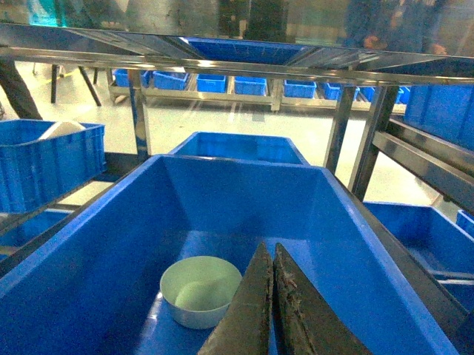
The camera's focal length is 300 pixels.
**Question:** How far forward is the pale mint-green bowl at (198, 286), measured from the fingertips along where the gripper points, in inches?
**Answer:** 10.4 inches

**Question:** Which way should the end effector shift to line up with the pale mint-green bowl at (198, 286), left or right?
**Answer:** Left

